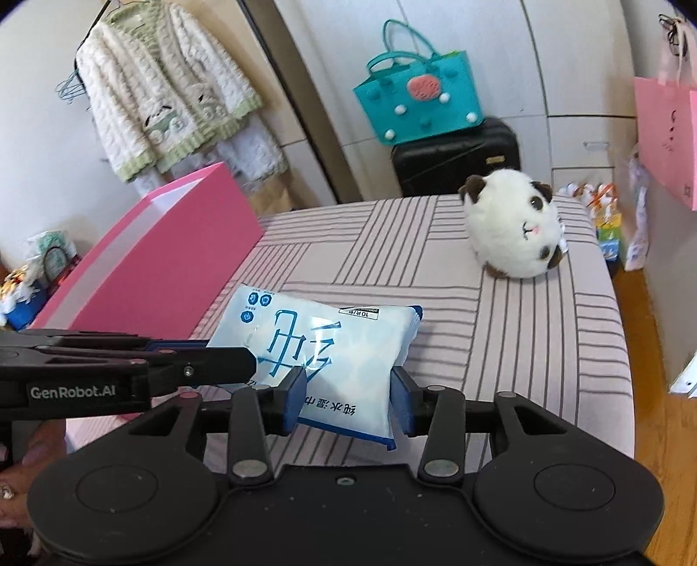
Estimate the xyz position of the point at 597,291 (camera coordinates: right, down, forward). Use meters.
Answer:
(0.168, -0.007, 0.168)

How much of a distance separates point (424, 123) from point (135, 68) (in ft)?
2.829

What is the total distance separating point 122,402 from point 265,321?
100 mm

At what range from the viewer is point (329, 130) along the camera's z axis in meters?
1.058

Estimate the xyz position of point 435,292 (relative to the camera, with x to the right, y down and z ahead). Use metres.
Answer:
(0.063, -0.006, 0.221)

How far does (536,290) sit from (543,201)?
6.0 centimetres

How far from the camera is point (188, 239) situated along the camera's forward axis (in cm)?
29.1

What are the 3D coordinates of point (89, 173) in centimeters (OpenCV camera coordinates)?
(-112.7, -56.9, 101.9)

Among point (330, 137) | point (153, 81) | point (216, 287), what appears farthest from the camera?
point (330, 137)

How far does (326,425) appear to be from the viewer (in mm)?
149

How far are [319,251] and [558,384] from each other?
0.237m

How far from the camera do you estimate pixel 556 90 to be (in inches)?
24.74

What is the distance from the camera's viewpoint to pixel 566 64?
1.817 ft

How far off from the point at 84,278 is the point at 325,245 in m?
0.334

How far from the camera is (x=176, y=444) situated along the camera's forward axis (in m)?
0.064

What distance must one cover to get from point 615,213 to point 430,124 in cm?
64.3

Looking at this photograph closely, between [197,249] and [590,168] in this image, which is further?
[590,168]

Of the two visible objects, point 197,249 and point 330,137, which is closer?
point 197,249

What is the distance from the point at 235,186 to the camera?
1.125 ft

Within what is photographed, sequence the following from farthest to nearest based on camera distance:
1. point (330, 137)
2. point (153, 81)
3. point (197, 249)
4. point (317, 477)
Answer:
point (330, 137)
point (153, 81)
point (197, 249)
point (317, 477)

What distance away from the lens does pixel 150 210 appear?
1.381 feet

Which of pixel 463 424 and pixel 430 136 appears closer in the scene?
pixel 463 424

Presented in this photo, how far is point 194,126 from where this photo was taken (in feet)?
2.651
